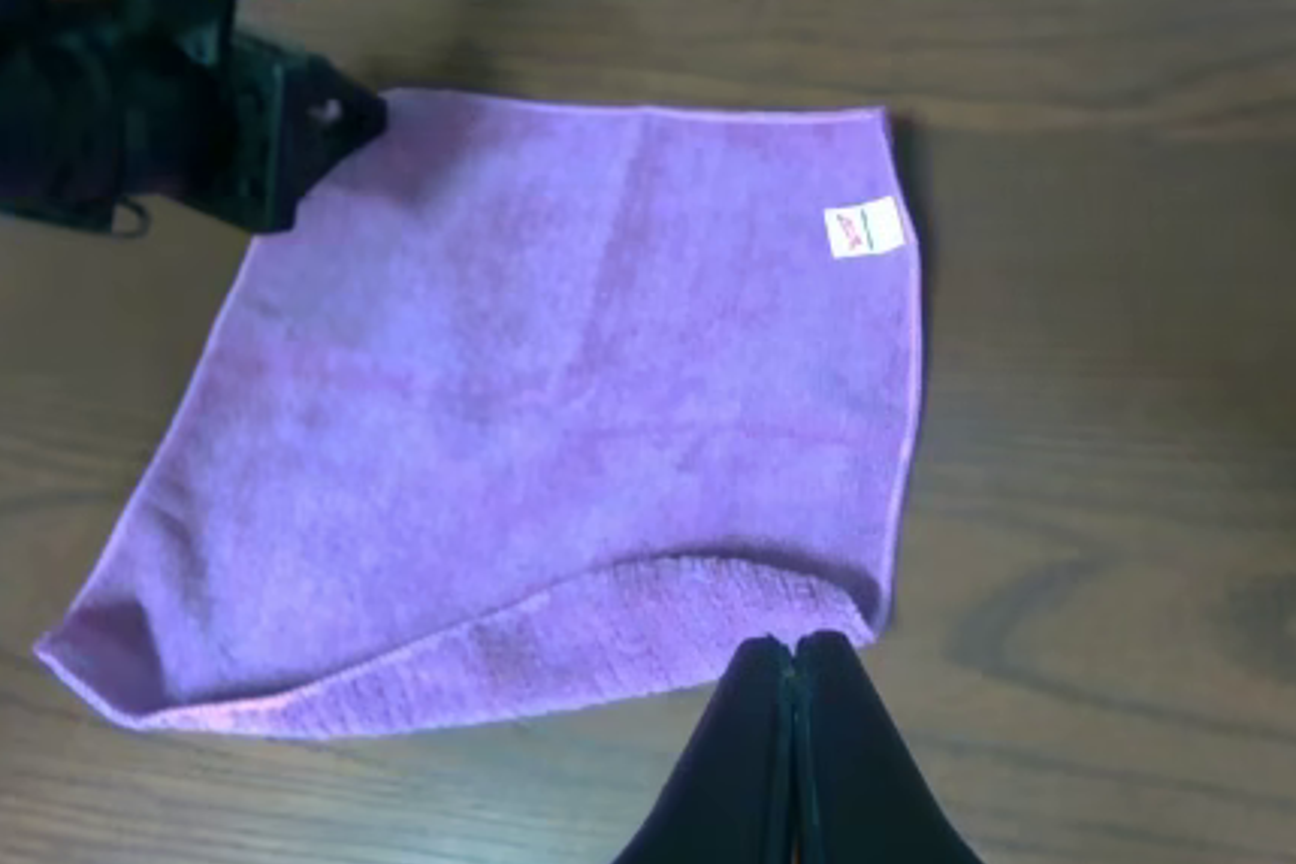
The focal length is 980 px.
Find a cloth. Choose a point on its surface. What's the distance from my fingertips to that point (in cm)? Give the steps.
Where the fingertips would meet: at (777, 709), depth ≈ 9.5 cm
Cloth: at (530, 469), depth ≈ 39.1 cm
Forward = object depth - fingertip depth = 39.1 - 9.5 = 29.6 cm
Right of the fingertips ≈ -9.9 cm
Down from the fingertips ≈ 1.3 cm
Distance = sqrt(forward^2 + right^2 + down^2) = sqrt(29.6^2 + (-9.9)^2 + 1.3^2) = 31.2 cm
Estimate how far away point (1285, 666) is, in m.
0.33
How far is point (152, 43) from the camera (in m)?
0.33
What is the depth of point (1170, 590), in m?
0.34
